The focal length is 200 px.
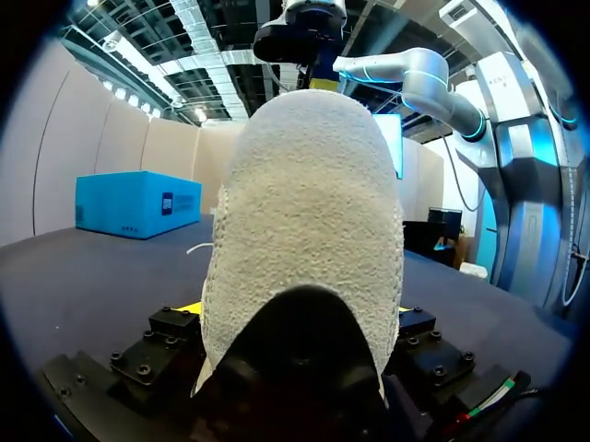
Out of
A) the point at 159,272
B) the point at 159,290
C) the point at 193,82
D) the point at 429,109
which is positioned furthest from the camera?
the point at 193,82

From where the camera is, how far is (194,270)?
0.745 feet

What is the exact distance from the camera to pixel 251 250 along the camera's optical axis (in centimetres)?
6.1

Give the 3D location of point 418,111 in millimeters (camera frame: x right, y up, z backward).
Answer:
(324, 293, -362)

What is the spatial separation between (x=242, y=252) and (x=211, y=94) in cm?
603.0

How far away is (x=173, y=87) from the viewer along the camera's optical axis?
3506 millimetres

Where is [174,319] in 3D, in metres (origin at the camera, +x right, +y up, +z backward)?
(-0.057, -0.045, -0.072)

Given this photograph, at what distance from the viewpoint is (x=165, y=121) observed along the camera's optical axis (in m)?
1.850

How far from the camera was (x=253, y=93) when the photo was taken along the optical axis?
4.461 meters

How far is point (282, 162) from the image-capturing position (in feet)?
0.210

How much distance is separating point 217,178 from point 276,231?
8.539ft

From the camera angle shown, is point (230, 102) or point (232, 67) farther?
point (230, 102)

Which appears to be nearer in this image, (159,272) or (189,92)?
(159,272)

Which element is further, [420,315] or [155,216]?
[155,216]

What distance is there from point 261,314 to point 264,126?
67 millimetres

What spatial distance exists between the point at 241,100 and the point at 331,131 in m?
5.531

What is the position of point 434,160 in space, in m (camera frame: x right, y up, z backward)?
(2.155, 0.989, -2.286)

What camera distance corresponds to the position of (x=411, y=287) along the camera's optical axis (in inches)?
8.76

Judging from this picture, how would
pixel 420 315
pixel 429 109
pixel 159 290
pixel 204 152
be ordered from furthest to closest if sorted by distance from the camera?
1. pixel 204 152
2. pixel 429 109
3. pixel 159 290
4. pixel 420 315

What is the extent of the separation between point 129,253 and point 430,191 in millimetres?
3111

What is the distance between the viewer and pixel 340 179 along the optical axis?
0.063 m

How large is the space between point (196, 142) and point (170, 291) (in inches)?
109.09

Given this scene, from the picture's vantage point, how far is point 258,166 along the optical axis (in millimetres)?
66
